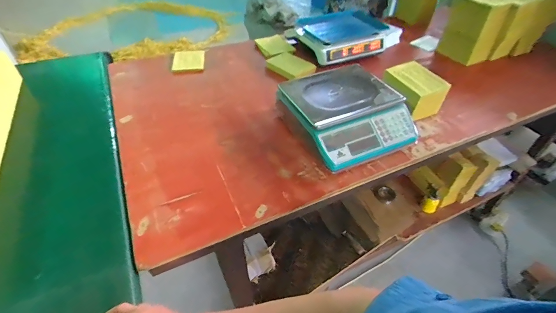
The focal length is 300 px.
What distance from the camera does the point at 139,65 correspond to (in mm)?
1101

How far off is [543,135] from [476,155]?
85.9 centimetres

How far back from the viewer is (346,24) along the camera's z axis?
4.374 ft

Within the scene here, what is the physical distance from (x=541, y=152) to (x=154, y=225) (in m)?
2.391

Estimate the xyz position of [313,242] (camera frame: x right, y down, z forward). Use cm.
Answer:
(14.2, 34.5, 118.9)

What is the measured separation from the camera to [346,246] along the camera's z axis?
1203mm

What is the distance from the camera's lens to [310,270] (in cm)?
114.5

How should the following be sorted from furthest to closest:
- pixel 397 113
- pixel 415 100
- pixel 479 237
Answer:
pixel 479 237 → pixel 415 100 → pixel 397 113

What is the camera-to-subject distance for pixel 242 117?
36.75 inches

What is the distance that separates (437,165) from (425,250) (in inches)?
28.73

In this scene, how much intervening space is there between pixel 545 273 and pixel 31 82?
2333 mm

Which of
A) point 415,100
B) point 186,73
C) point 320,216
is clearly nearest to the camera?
point 415,100

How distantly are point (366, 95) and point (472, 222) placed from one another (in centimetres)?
131.7

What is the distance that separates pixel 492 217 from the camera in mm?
1700

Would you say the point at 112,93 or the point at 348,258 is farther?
the point at 348,258

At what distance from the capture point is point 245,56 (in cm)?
117.2

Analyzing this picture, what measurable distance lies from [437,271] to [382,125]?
138.3 centimetres

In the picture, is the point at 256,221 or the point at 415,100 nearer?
the point at 256,221

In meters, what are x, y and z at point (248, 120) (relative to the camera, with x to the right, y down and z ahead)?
(-0.093, -0.113, 0.923)

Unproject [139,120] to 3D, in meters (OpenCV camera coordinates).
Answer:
(-0.417, -0.109, 0.891)

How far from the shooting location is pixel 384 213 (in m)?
1.222

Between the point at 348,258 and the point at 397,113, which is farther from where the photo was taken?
the point at 348,258

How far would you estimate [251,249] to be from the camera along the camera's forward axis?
1.063m
